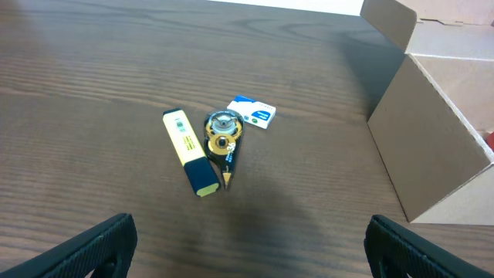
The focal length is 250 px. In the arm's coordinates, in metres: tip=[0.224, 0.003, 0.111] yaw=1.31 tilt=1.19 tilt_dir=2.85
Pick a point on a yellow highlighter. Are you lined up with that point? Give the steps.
Yellow highlighter: at (201, 174)
Spot straight below the gripper: below the picture
Offset right in the picture ≈ -0.035 m
Offset up in the picture ≈ 0.095 m
Picture right, in the arm's axes = (cos(yaw), sin(yaw)) = (cos(1.31), sin(1.31)) = (0.258, 0.966)
Picture up, in the arm's axes = (-sin(yaw), cos(yaw)) = (-0.966, 0.258)
Move = offset right × picture right + offset up × picture up = -0.035 × (0.258, 0.966) + 0.095 × (-0.966, 0.258) = (-0.101, -0.009) m
New position = tip + move = (0.224, 0.003) + (-0.101, -0.009) = (0.123, -0.006) m
Distance to move = √((-0.101)² + (-0.009)²) = 0.101 m
Lined up (within 0.02 m)? 0.101 ≥ 0.02, so no
